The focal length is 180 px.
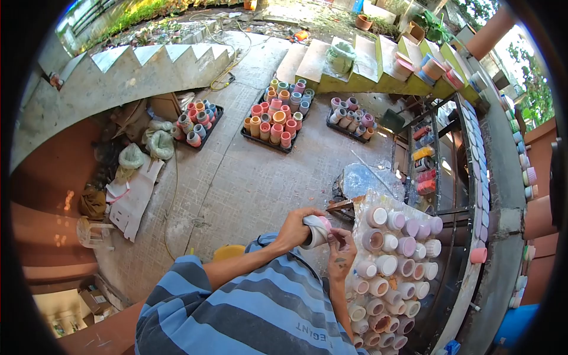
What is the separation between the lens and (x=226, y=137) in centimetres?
158.7

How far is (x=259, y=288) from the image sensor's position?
244mm

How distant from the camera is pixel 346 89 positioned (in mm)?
1471

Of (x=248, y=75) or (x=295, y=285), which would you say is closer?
(x=295, y=285)

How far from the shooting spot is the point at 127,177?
1269 mm

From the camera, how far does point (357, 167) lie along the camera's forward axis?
1.270 metres

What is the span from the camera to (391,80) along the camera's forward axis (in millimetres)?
1178

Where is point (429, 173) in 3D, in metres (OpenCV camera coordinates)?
(1.223, -0.090, 1.198)

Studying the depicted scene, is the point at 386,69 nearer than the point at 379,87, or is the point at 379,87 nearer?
the point at 386,69

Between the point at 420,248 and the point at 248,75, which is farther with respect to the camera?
the point at 248,75

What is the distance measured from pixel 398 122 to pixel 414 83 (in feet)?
2.264

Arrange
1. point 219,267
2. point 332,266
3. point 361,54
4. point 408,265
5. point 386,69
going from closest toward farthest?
point 219,267 < point 332,266 < point 408,265 < point 386,69 < point 361,54

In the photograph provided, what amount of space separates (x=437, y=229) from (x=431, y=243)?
0.301 feet

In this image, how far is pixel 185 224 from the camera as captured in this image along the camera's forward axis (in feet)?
4.485

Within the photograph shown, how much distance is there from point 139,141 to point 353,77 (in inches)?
87.70

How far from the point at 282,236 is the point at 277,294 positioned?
16.8 cm

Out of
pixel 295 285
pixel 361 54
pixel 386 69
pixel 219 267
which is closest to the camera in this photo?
pixel 295 285

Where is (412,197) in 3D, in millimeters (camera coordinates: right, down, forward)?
(1099, 116, 1310)

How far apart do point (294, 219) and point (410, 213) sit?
79.0 cm

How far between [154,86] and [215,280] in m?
1.426

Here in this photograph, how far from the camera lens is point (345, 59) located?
50.14 inches

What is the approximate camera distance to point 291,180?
1571 mm

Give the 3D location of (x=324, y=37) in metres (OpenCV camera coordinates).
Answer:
(0.619, -2.415, 2.195)
